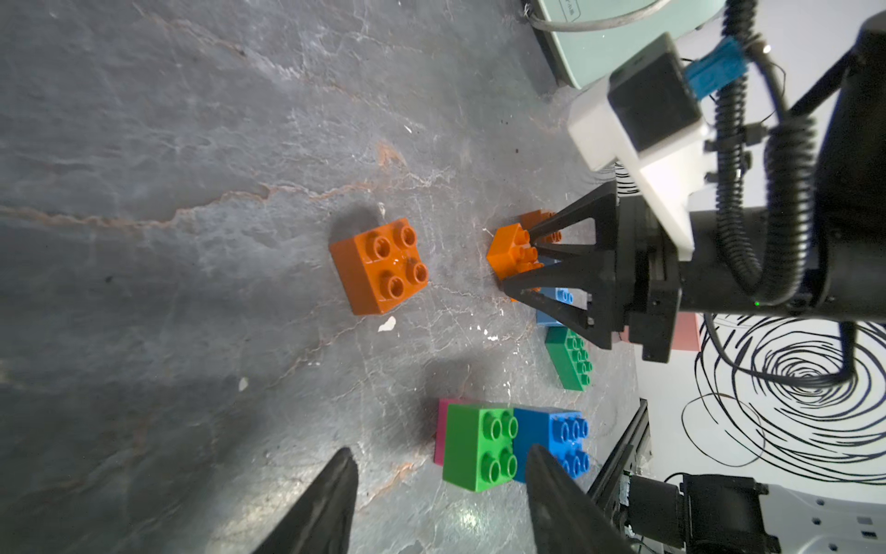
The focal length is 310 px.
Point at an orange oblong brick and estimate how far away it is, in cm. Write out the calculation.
Pixel: (383, 272)
Edge pixels: (342, 284), (419, 256)
Span in pixels = √((419 − 342)² + (284 − 256)²) = 82 px
True span ≈ 3.6 cm
Distance = focal length × true span / span in pixels = 310 × 3.6 / 82 = 13.6 cm
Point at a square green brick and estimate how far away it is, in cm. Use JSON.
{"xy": [481, 428], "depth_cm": 13.8}
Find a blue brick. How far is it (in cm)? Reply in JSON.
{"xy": [552, 428], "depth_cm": 15.0}
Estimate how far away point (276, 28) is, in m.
0.124
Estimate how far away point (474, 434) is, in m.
0.137
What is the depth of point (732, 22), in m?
0.119
